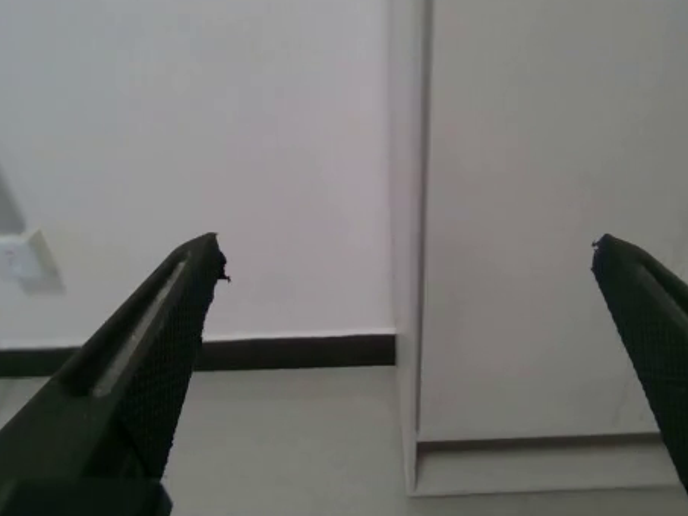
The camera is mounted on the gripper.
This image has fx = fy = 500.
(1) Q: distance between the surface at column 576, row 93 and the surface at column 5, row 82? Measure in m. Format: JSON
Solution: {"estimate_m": 0.542}
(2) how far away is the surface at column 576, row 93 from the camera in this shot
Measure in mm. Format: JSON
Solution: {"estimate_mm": 300}
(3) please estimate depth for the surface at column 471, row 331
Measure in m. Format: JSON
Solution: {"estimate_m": 0.410}
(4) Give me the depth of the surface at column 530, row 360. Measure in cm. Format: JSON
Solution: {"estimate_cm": 43.2}
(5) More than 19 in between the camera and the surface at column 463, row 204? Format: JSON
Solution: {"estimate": false}
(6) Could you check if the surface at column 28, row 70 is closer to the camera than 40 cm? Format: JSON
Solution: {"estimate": false}
